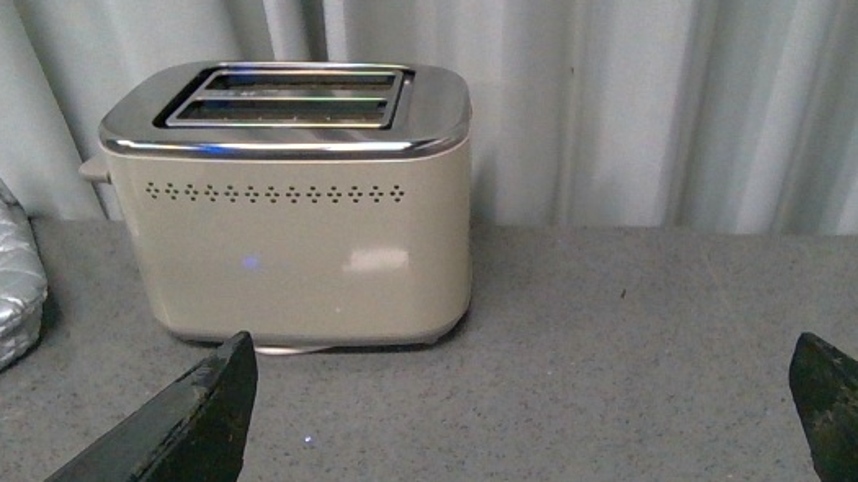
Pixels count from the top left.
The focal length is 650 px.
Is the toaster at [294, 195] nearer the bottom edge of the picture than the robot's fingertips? No.
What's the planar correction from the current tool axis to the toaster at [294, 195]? Left: 11.3 cm, down: 13.5 cm.
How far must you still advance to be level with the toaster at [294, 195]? Around 28.9 cm.
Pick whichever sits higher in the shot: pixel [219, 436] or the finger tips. The finger tips.
